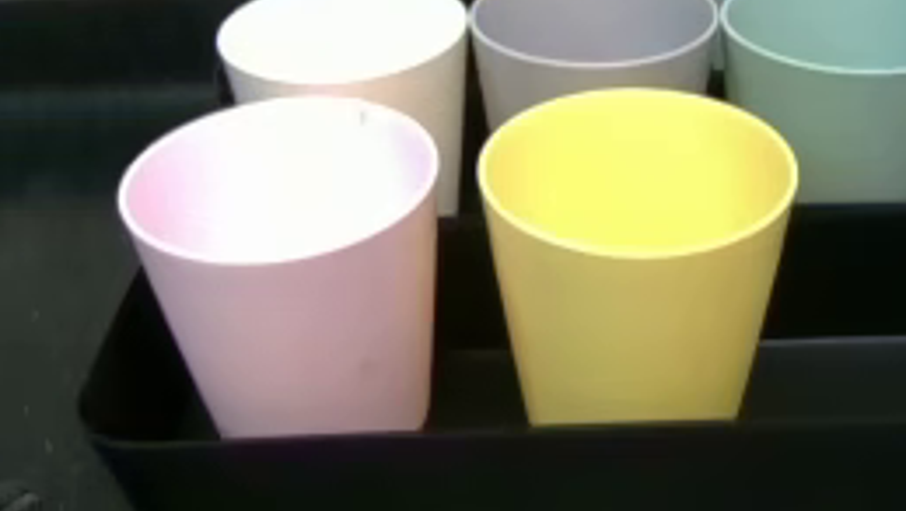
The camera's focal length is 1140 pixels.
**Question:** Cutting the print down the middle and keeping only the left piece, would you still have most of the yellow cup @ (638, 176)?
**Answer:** no

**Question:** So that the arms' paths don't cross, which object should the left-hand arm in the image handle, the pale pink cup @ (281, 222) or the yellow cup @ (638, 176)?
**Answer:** the pale pink cup

